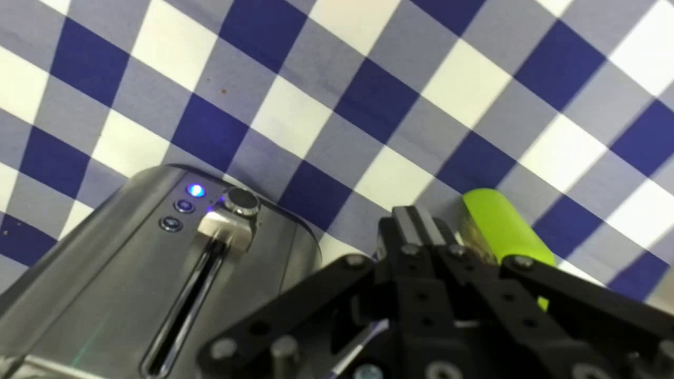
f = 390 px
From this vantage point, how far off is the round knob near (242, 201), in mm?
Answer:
approx. 235mm
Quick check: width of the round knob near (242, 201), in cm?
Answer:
approx. 2.2cm
